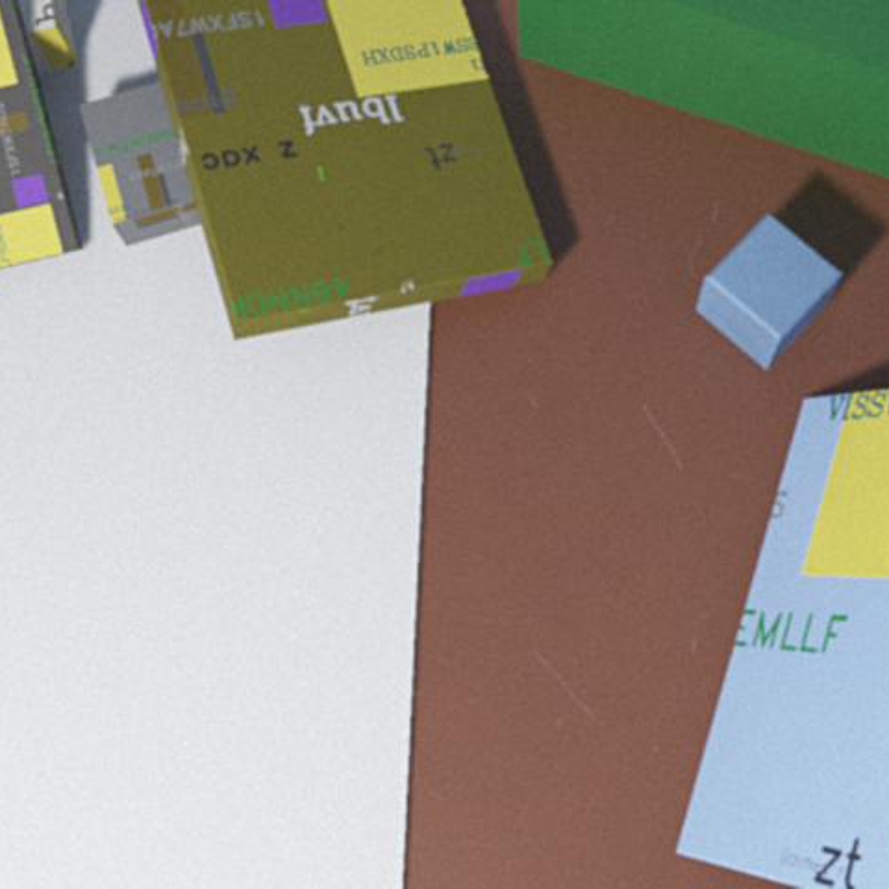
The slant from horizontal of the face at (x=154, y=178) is 0 degrees.
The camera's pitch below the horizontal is 74 degrees.
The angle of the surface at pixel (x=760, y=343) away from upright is 0 degrees.
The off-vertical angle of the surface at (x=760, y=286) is 90 degrees.
